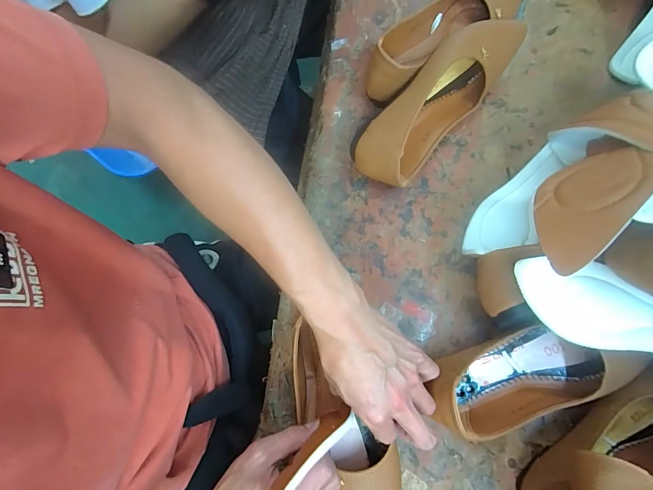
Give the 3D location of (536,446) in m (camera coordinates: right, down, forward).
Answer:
(0.227, 0.217, 0.368)

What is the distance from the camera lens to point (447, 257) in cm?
41.3

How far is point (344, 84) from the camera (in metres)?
0.462

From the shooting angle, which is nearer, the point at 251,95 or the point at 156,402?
the point at 156,402

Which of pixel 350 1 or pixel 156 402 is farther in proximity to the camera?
pixel 350 1

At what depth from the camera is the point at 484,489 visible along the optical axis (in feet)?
1.187

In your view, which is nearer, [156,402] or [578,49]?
[156,402]

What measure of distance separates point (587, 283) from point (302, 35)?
0.648 meters

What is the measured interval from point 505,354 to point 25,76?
46.2 centimetres

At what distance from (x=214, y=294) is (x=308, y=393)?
0.199 meters

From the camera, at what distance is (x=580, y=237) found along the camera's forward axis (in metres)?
0.273

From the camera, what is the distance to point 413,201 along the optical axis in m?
0.429

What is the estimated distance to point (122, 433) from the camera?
306 millimetres

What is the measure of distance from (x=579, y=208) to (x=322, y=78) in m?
0.354

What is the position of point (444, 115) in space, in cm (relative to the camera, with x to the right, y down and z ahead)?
(15.0, -16.5, 43.6)

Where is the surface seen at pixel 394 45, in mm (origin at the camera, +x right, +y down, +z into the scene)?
(87, -255, 438)

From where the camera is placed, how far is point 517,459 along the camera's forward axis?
1.207ft

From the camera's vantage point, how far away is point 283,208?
270 mm

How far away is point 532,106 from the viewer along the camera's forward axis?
17.90 inches

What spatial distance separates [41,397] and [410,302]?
34.4 cm

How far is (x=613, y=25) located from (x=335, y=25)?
0.388m
